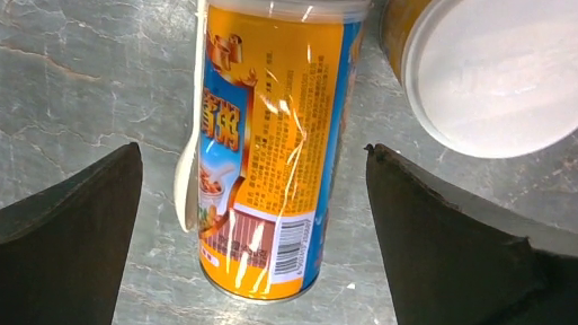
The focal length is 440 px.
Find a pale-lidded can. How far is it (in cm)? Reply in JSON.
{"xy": [284, 29], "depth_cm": 15.4}
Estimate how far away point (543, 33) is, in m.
0.137
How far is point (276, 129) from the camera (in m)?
0.170
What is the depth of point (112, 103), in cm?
24.7
